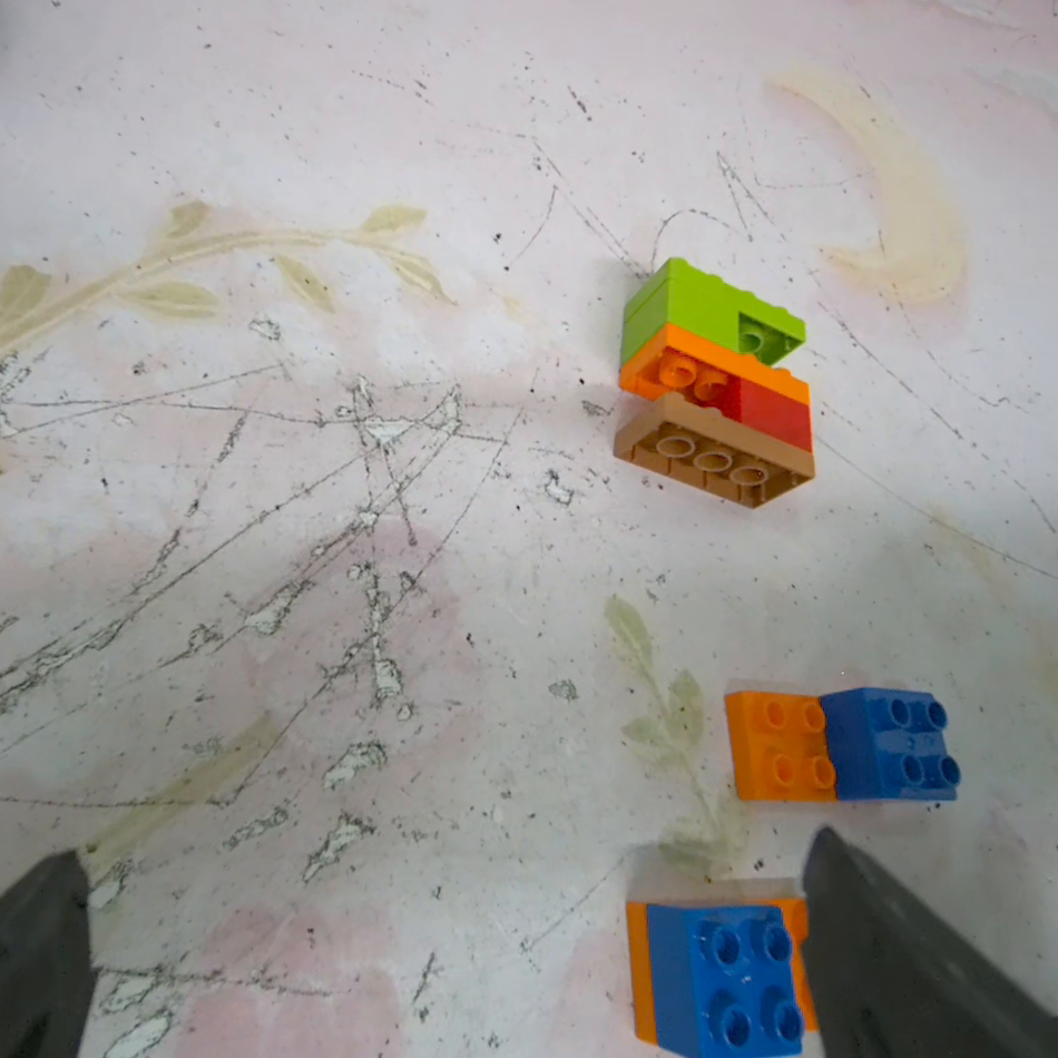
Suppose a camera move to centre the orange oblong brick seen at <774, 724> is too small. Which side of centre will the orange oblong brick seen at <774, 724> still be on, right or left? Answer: Right
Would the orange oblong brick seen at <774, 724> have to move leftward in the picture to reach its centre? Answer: Yes
